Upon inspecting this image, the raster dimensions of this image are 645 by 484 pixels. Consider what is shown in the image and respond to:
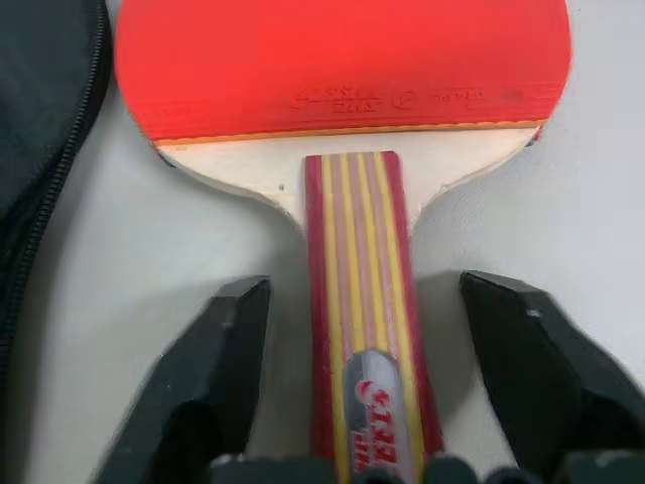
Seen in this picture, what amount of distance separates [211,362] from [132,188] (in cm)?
7.5

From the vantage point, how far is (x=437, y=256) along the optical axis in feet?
0.374

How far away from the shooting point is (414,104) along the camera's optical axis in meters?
0.111

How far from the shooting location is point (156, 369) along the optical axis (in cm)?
6.4

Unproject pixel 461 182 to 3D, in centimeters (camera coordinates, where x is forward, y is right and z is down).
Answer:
(10.8, 3.9, -1.7)

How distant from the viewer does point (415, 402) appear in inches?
2.95

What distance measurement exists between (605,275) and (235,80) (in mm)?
116

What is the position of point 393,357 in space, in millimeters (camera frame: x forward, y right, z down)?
(78, 15, 22)

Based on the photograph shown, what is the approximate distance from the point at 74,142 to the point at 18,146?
14mm

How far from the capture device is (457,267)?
4.40 inches

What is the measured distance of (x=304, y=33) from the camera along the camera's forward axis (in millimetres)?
111

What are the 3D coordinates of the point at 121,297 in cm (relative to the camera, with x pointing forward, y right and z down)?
(10.8, -5.3, 1.5)

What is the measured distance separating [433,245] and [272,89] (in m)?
0.063

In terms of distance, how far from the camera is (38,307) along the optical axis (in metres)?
0.105

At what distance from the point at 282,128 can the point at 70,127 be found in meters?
0.062

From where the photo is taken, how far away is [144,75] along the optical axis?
10.7 cm

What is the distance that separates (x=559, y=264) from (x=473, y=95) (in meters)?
0.054

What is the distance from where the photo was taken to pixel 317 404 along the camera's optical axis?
0.254 feet
